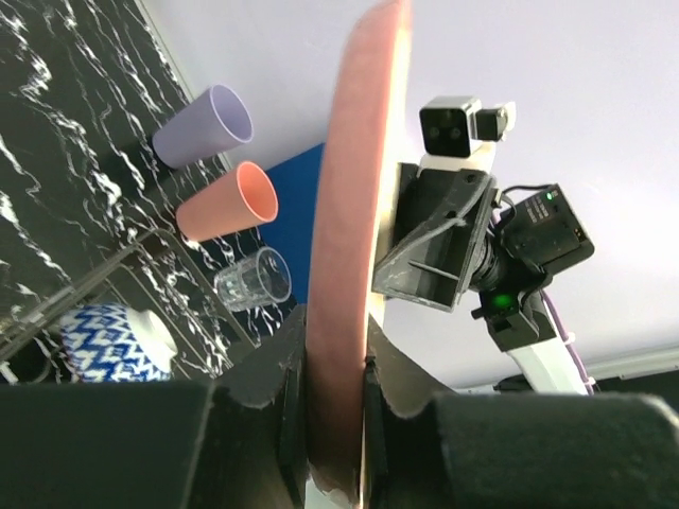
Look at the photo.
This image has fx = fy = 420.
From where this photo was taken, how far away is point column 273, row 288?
0.609 meters.
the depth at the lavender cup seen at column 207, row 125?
0.548 meters.
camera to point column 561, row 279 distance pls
0.795 meters.
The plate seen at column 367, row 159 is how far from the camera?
0.093 meters.
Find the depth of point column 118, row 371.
0.324 meters.
